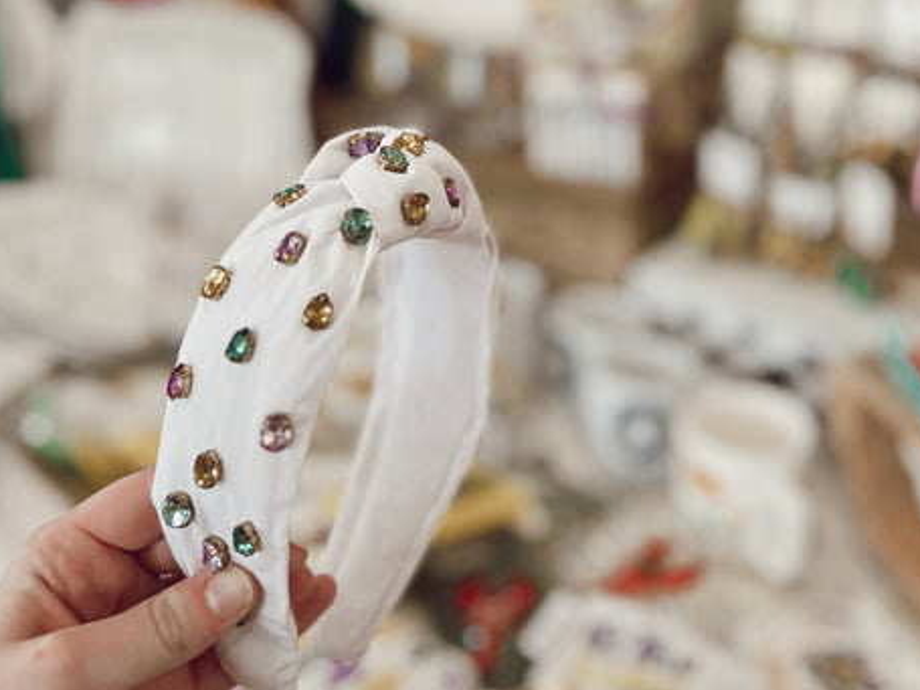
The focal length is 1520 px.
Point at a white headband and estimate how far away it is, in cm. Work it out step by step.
Location: (294, 367)
Endpoints: (245, 682), (407, 132)
Size in the image = sqrt((407 - 245)**2 + (682 - 132)**2) = 573 px
True size ~ 16.0 cm
Depth = focal length * true size / size in the image = 1520 * 16.0 / 573 = 42.4 cm
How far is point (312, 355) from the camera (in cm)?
40.1
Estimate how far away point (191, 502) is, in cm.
42.7
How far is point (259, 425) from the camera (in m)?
0.406
